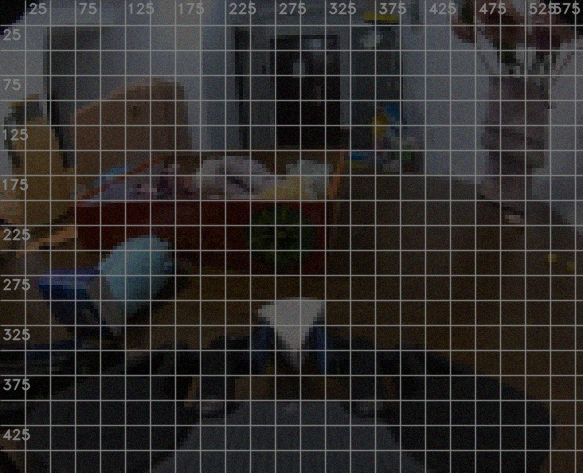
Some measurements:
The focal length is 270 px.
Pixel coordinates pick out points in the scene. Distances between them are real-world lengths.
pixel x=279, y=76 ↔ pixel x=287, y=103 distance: 0.51 m
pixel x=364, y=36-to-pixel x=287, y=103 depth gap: 2.02 m
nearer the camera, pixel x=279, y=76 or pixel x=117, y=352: Pixel x=117, y=352
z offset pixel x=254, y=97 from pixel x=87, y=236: 3.10 m
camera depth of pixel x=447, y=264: 0.24 m
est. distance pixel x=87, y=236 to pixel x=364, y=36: 3.01 m
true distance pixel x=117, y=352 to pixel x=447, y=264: 0.28 m
